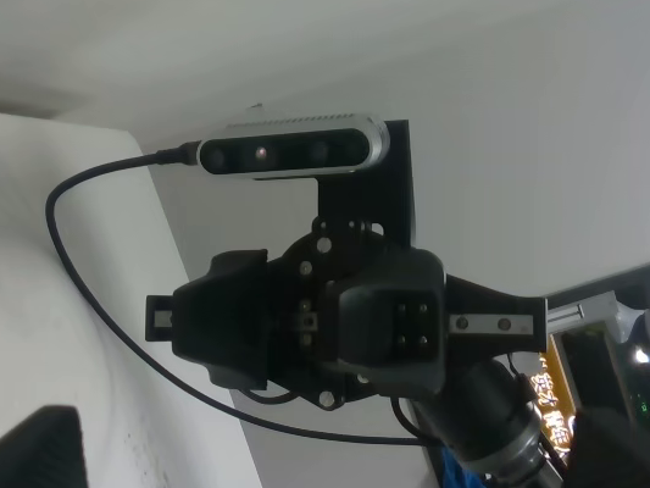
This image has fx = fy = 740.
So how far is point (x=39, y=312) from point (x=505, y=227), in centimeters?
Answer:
around 62.3 centimeters
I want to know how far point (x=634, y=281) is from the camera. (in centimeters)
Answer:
around 91.8 centimeters
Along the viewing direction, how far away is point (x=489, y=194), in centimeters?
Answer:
around 91.7 centimeters
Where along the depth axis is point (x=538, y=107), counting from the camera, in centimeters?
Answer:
around 89.4 centimeters
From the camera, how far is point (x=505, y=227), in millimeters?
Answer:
around 924 millimeters
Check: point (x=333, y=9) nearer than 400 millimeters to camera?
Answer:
no
